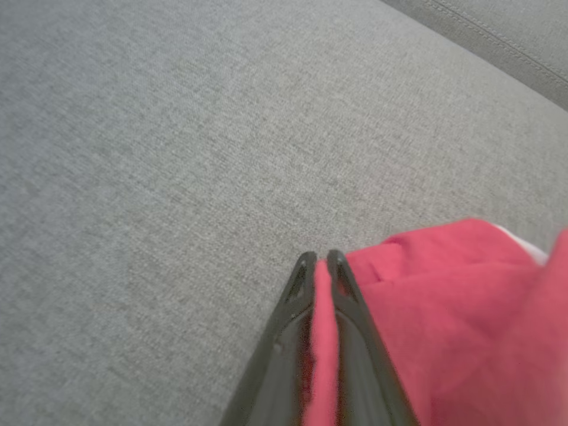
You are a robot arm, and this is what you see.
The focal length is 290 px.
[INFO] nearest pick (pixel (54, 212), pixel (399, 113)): Pixel (54, 212).
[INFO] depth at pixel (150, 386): 0.081 m.
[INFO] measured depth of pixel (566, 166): 0.150 m.
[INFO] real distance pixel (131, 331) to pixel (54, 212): 0.047 m.
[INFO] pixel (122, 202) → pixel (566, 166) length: 0.222 m.
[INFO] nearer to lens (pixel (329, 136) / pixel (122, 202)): Pixel (122, 202).
